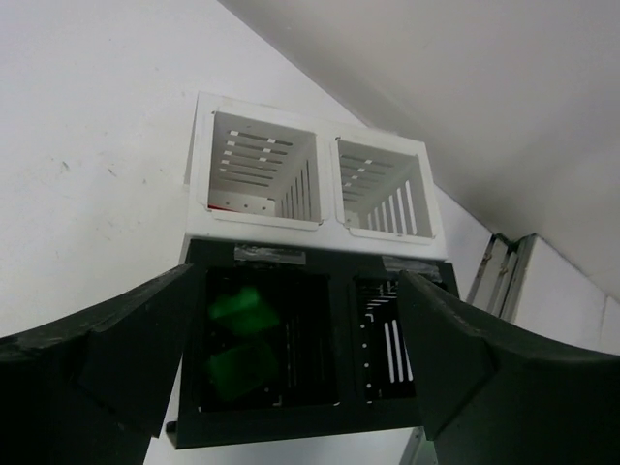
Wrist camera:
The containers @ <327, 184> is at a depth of 26 centimeters.
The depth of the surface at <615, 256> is 49 centimeters.
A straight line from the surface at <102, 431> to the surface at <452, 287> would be 24 centimeters long.
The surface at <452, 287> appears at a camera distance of 27 centimeters.
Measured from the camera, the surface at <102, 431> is 9 centimeters away.
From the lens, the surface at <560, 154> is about 44 centimeters away.
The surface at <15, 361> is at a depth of 6 centimeters.
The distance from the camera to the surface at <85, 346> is 8 centimeters.
